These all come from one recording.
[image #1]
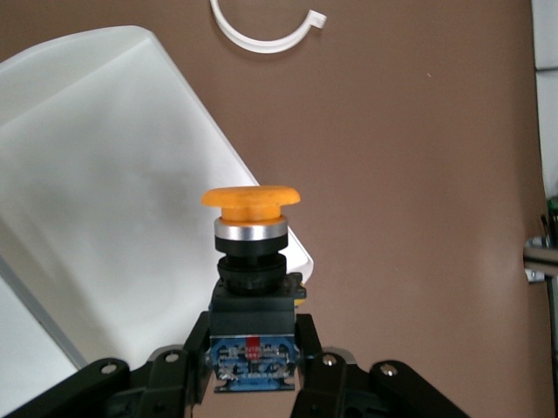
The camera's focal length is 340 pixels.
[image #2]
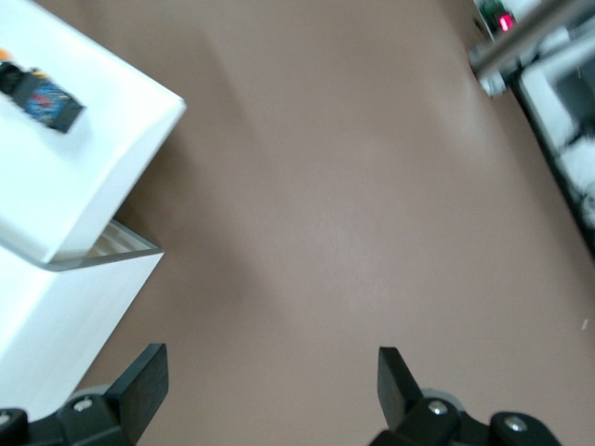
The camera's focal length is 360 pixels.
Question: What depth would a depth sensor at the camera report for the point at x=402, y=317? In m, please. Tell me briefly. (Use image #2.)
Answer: The depth is 0.561 meters.

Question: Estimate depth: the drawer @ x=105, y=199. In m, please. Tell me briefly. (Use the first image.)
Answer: Its depth is about 0.291 meters.

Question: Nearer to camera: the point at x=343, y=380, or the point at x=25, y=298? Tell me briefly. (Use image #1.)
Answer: That's the point at x=343, y=380.

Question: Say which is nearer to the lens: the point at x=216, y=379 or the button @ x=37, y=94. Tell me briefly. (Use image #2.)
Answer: The button @ x=37, y=94 is closer.

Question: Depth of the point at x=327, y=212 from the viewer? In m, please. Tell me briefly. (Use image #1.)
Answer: That's 0.534 meters.

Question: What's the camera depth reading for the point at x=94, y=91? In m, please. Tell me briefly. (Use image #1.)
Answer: It's 0.290 meters away.

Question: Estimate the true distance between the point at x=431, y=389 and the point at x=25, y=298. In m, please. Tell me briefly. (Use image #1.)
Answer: They're about 0.244 meters apart.

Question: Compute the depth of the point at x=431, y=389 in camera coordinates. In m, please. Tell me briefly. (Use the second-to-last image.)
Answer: It's roughly 0.100 meters from the lens.

